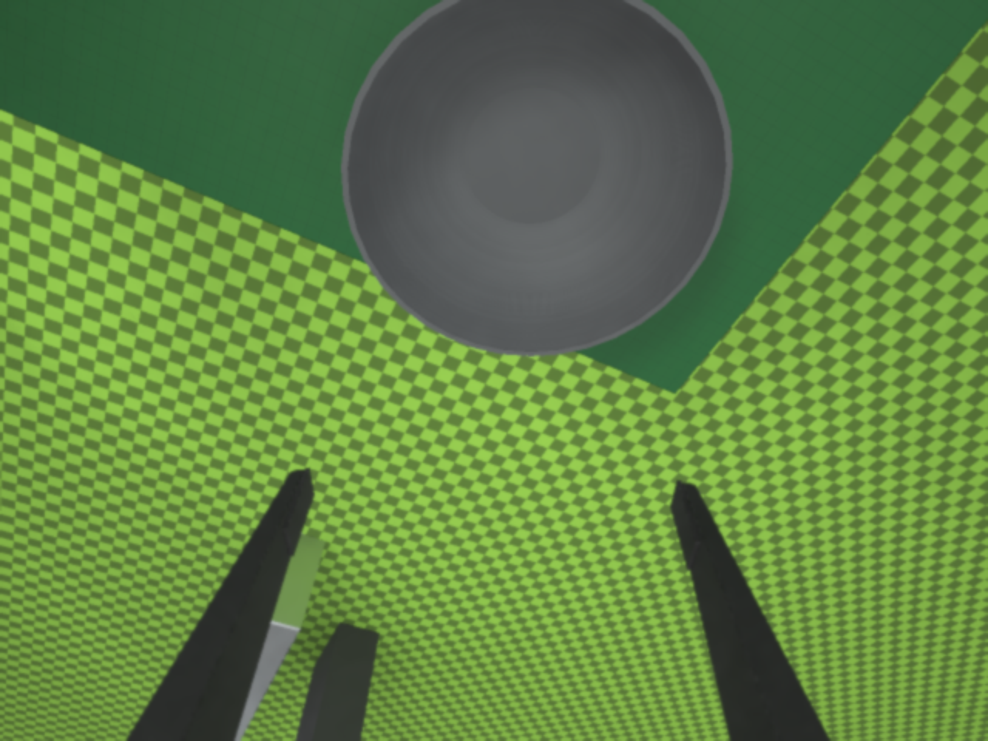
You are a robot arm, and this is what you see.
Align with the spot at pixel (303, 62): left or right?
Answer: From what I can see, left.
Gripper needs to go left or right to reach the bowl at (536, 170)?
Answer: The bowl at (536, 170)? right.
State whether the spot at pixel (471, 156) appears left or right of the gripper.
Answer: Pretty sure it's left.
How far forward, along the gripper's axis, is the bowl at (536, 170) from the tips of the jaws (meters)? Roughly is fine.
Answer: Estimated 0.25 meters.
